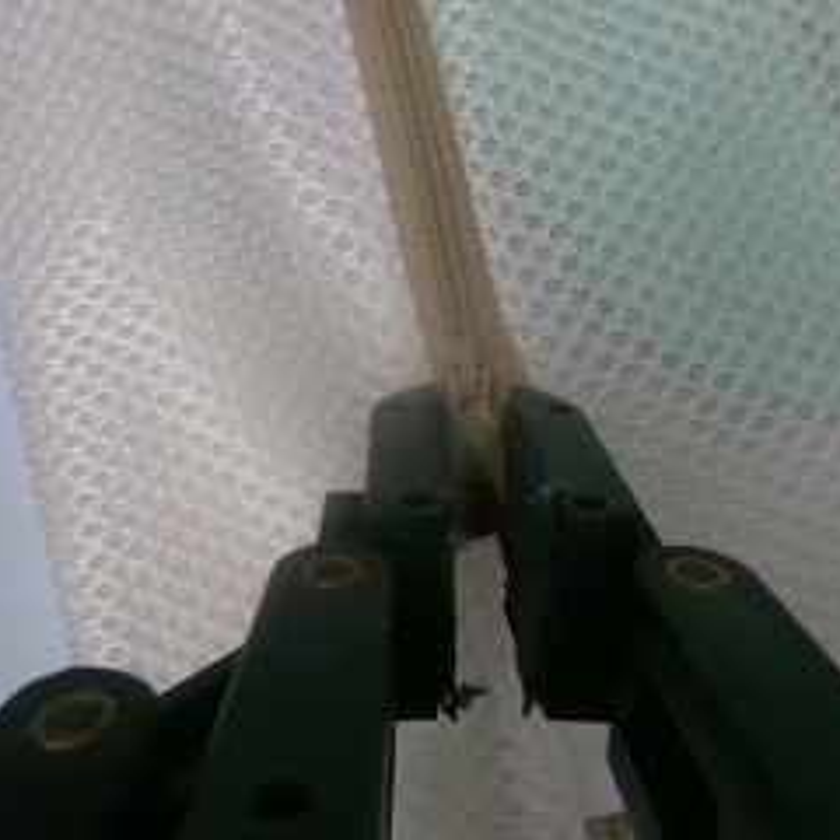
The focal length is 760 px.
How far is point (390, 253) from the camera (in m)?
0.121
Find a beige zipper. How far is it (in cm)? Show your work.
Location: (470, 344)
Edge pixels: (402, 253), (476, 232)
Apparent size = √((476 − 402)² + (253 − 232)²) = 77 px
True size ≈ 1.2 cm
Depth = focal length × true size ÷ apparent size = 760 × 1.2 ÷ 77 = 11.8 cm
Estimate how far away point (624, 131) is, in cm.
13.9
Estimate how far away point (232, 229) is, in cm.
14.0
